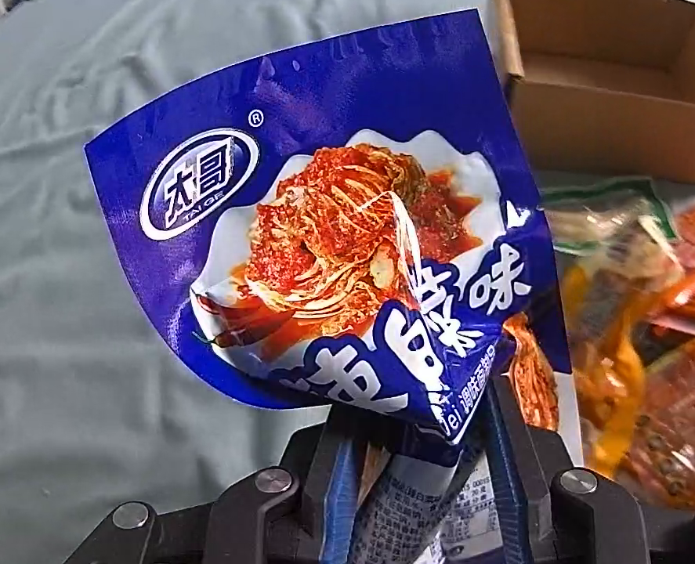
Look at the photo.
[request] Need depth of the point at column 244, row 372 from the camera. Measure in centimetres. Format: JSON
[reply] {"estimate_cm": 9.3}
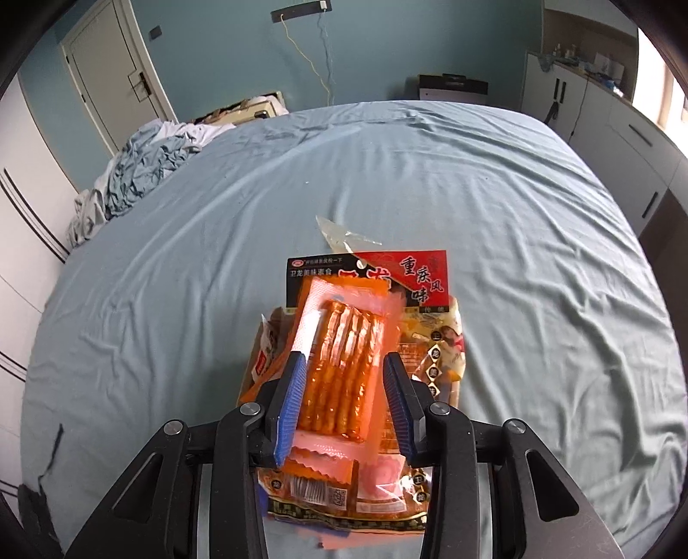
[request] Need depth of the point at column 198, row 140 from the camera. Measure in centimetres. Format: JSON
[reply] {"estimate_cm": 68.9}
